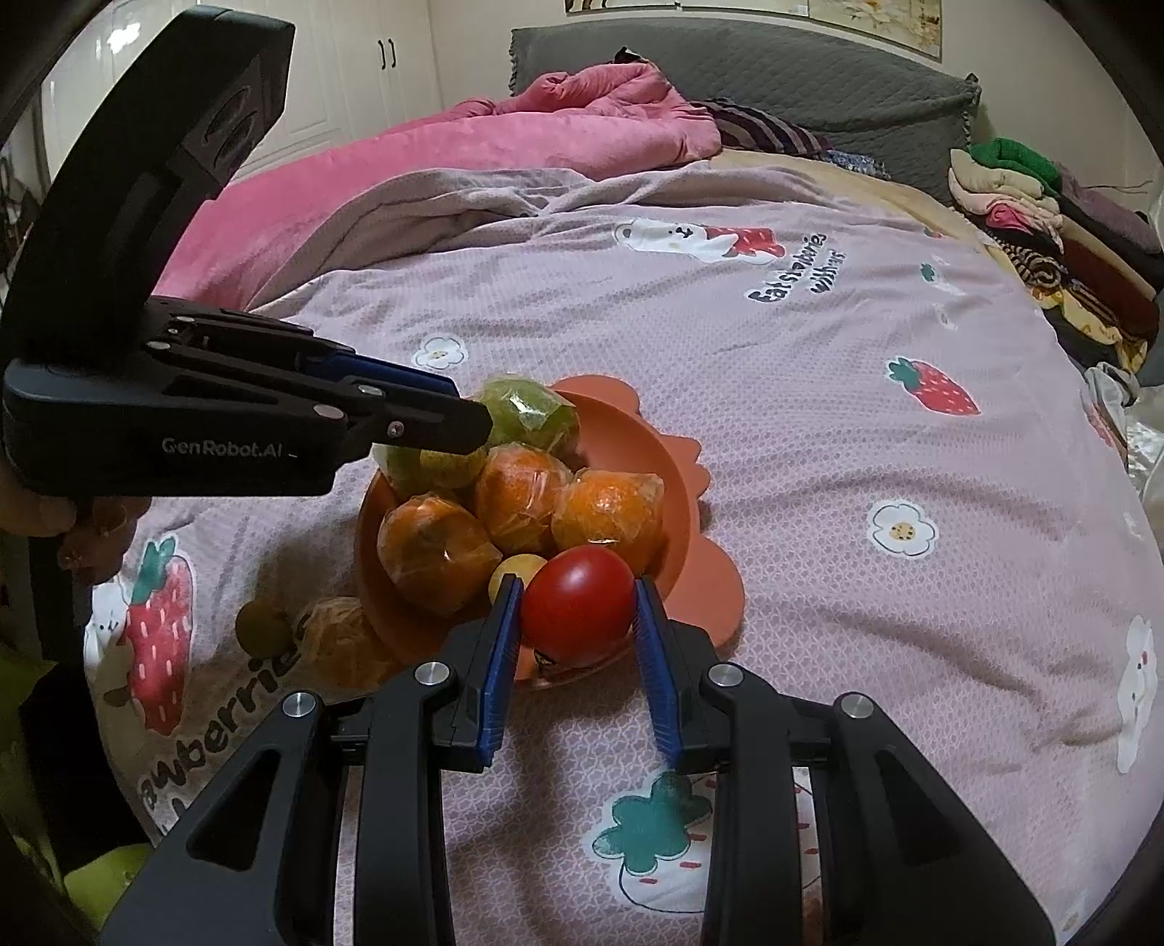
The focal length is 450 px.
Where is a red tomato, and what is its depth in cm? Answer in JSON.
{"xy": [577, 604], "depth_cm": 10.4}
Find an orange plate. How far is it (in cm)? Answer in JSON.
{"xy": [676, 474], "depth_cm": 17.2}
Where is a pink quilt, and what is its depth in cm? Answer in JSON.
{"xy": [452, 146], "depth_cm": 42.6}
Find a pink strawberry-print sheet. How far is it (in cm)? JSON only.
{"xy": [800, 363], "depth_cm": 23.6}
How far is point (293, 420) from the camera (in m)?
0.07
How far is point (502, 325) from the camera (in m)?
0.27
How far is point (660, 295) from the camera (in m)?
0.29
